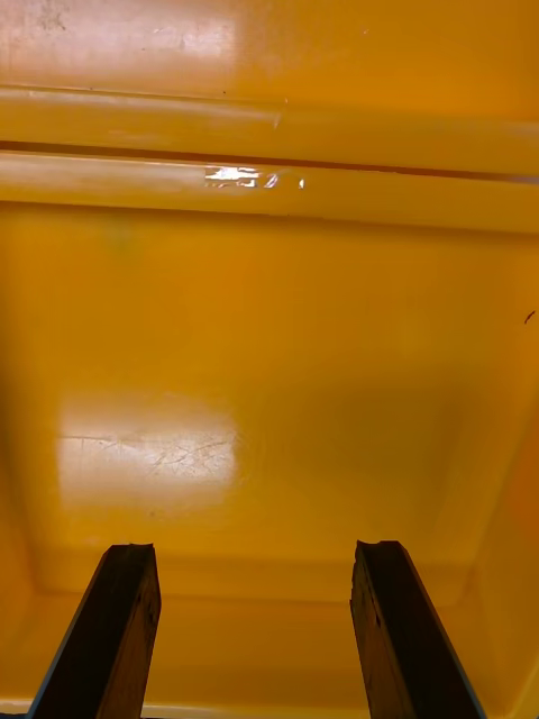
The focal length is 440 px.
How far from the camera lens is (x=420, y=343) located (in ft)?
0.750

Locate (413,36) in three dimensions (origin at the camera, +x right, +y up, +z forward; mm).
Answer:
(62, 125, 175)

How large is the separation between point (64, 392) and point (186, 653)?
0.184 m

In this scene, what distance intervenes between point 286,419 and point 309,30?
0.182m

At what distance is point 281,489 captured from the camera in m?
0.268

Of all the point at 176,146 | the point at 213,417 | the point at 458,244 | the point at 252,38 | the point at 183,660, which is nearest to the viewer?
the point at 176,146

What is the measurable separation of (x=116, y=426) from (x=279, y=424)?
0.303 ft

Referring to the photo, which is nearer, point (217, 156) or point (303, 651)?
point (217, 156)

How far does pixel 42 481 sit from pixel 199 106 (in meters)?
0.235

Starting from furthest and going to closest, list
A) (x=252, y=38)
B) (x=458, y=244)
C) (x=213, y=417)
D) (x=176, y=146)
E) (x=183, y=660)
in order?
(x=183, y=660) → (x=213, y=417) → (x=458, y=244) → (x=252, y=38) → (x=176, y=146)

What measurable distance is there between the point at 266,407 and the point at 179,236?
0.102 metres

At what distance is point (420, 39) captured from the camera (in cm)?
17.5

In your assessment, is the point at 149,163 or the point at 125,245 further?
the point at 125,245

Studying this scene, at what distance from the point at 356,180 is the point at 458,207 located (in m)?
0.034

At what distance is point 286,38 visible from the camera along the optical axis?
175 mm

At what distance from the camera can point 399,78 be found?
0.592ft

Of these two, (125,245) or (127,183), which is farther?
(125,245)

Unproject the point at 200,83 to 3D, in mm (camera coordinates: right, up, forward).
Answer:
(-24, 110, 182)

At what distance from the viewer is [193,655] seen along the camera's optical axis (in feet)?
0.910

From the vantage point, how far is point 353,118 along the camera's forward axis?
0.131 meters

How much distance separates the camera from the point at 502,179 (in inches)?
5.36

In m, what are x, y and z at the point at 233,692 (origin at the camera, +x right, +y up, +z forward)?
(-0.016, -0.207, 0.263)

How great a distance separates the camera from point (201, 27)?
0.174m
